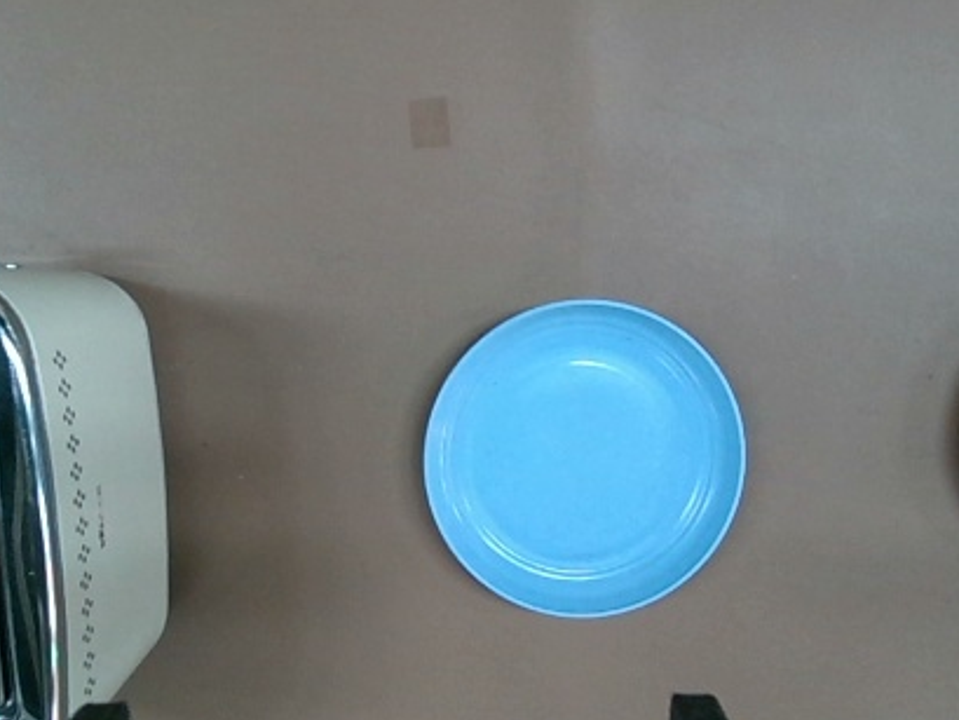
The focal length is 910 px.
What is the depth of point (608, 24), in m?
0.56
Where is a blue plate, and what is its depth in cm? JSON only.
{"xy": [585, 435], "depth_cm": 57.2}
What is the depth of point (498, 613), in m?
0.59
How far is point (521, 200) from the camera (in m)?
0.56
